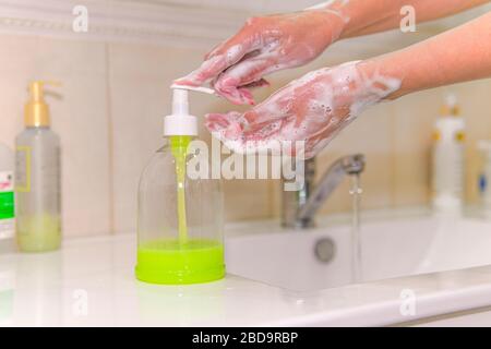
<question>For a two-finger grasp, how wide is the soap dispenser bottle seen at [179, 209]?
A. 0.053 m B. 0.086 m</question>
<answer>B</answer>
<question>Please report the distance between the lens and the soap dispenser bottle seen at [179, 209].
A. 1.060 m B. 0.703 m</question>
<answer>A</answer>
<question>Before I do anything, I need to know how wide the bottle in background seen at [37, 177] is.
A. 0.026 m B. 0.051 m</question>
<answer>B</answer>
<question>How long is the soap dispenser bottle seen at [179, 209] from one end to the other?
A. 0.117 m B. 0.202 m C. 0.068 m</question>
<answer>B</answer>
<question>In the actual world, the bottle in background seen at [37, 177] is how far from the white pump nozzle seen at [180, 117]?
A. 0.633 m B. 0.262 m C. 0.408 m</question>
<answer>B</answer>
